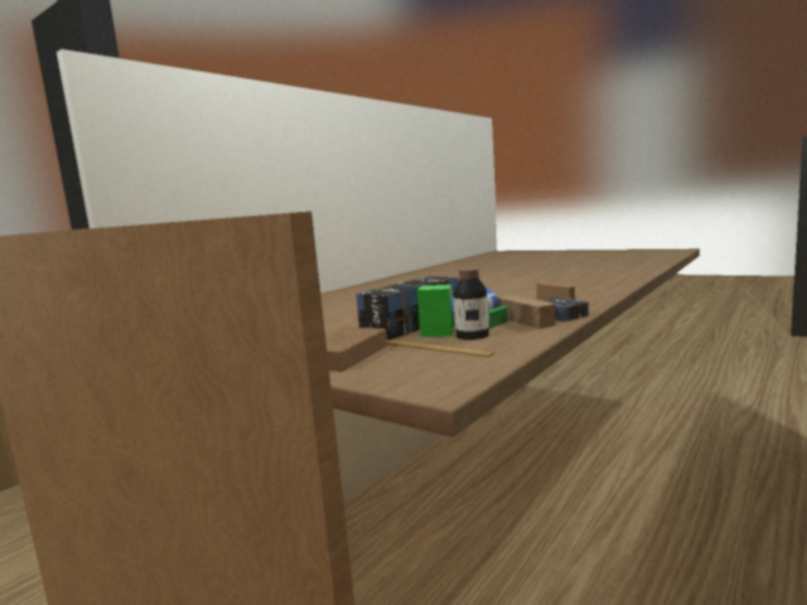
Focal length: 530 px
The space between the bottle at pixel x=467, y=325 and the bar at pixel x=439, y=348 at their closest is 0.050 m.
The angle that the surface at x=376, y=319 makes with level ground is 90 deg.
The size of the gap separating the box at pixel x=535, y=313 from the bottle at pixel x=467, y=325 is 0.077 m.
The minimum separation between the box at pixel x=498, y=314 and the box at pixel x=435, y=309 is 0.054 m.
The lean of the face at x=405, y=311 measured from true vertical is 0 deg.
